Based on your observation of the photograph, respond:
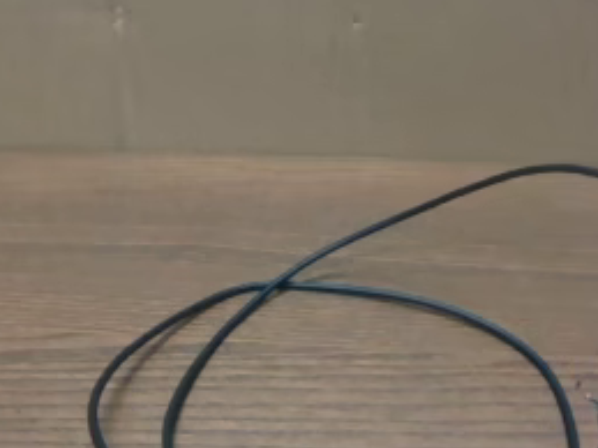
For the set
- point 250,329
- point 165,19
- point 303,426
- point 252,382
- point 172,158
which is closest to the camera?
point 303,426

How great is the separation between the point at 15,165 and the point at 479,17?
15.65 inches

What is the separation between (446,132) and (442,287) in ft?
0.652

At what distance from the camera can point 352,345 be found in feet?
1.381

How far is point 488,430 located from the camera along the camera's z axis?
14.52 inches

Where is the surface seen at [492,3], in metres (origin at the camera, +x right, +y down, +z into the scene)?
(0.148, -0.170, 0.580)

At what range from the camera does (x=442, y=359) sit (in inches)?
16.29

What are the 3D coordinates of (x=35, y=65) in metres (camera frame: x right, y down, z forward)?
(-0.224, -0.135, 0.615)

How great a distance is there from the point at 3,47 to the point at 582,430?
514mm

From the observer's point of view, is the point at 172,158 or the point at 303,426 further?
the point at 172,158

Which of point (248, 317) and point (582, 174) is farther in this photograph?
point (582, 174)

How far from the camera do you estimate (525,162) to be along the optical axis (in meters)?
0.639

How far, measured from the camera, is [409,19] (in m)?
0.588

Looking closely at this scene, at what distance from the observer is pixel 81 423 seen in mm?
360

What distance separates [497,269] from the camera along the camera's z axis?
0.492m

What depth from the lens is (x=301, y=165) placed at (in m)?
0.625

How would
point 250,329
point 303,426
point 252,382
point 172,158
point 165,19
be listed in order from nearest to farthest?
point 303,426, point 252,382, point 250,329, point 165,19, point 172,158

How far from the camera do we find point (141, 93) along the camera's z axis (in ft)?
2.043

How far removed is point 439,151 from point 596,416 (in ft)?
0.992

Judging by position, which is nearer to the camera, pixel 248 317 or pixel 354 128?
pixel 248 317

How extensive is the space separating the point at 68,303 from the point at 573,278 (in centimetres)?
31.3

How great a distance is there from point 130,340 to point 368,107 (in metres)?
0.300

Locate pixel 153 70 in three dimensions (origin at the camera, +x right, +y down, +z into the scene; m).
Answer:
(-0.122, -0.129, 0.614)
